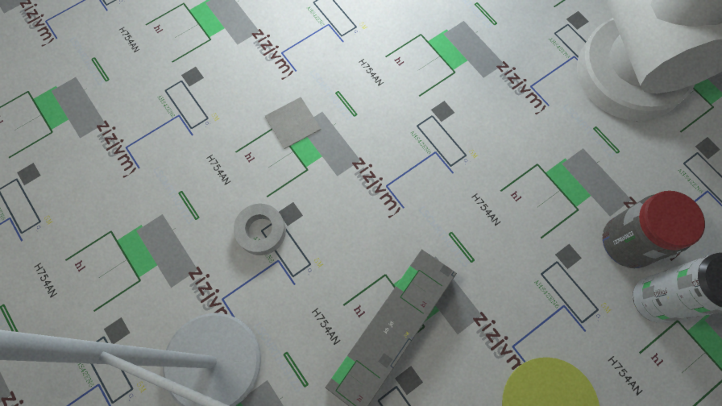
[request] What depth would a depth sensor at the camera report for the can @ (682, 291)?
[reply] 20.1 inches or so.
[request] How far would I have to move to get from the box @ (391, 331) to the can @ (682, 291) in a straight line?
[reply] Estimated: 11.4 inches.
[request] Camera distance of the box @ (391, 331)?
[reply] 22.1 inches.
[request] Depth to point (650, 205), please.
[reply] It's about 21.1 inches away.
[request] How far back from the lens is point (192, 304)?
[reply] Point (192, 304) sits about 24.1 inches away.
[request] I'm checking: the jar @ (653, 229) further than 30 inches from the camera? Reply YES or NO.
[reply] NO
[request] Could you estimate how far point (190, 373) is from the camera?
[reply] I'd say 22.6 inches.
